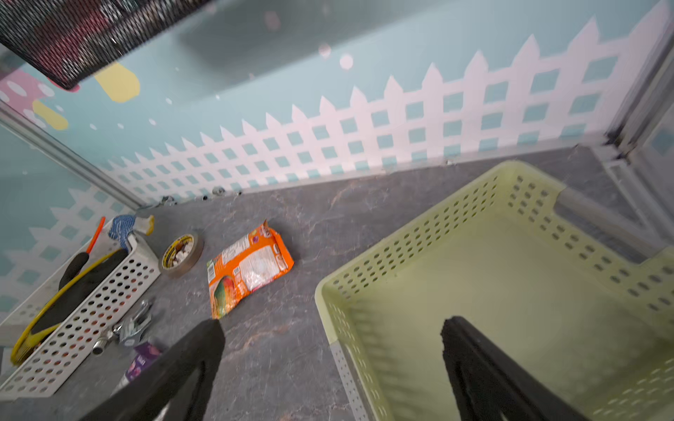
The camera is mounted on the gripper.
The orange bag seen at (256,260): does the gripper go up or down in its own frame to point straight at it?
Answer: Down.
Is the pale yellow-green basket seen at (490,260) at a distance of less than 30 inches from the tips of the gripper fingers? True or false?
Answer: true
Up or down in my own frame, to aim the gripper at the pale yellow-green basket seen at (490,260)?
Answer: Down.
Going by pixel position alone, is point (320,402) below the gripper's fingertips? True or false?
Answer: True.
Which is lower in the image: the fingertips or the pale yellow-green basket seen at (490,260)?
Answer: The fingertips.
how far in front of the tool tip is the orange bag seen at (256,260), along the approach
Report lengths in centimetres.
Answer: About 26.7 centimetres.
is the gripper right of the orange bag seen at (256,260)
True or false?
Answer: true
